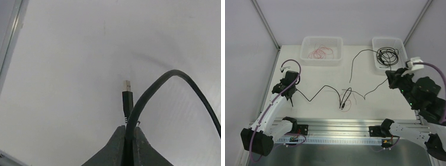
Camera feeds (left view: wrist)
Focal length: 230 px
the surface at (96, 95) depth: 30 cm
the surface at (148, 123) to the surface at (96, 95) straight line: 8 cm
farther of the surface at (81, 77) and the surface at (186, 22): the surface at (81, 77)
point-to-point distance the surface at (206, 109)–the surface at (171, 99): 4 cm
